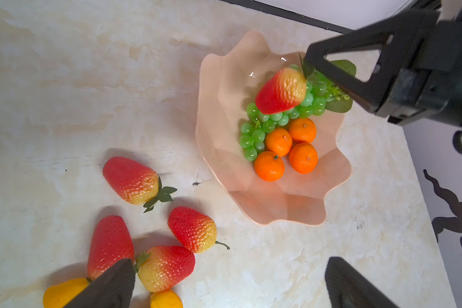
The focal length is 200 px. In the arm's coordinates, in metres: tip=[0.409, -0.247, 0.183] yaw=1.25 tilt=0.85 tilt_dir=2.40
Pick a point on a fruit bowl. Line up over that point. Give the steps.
Fruit bowl: pixel (289, 199)
Spot straight below the gripper: (167, 241)
Error right in the image ≈ 0.158 m
Error up in the image ≈ 0.048 m
Image right, in the arm's axes = (cos(yaw), sin(yaw)) = (cos(1.25), sin(1.25)) = (0.315, 0.949)
Image up, in the arm's axes = (-sin(yaw), cos(yaw)) = (-0.949, 0.315)
Move = error right · image right + error up · image up = 0.158 · (0.315, 0.949) + 0.048 · (-0.949, 0.315) = (0.004, 0.165) m
New position = tip + move = (0.409, -0.247) + (0.004, 0.165) = (0.413, -0.082) m
Length of the move = √(0.004² + 0.165²) = 0.165 m
Lined up already (within 0.02 m)? 0.165 ≥ 0.02, so no
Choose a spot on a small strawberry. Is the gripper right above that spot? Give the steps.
Small strawberry: pixel (165, 264)
Spot straight below the gripper: (167, 241)
Error right in the image ≈ -0.005 m
Error up in the image ≈ -0.017 m
Image right, in the arm's axes = (cos(yaw), sin(yaw)) = (cos(1.25), sin(1.25)) = (0.315, 0.949)
Image up, in the arm's axes = (-sin(yaw), cos(yaw)) = (-0.949, 0.315)
Move = error right · image right + error up · image up = -0.005 · (0.315, 0.949) + (-0.017) · (-0.949, 0.315) = (0.015, -0.010) m
New position = tip + move = (0.409, -0.247) + (0.015, -0.010) = (0.424, -0.257) m
Length of the move = √(0.015² + (-0.010)²) = 0.018 m
Lined up (within 0.02 m)? 0.018 < 0.02, so yes
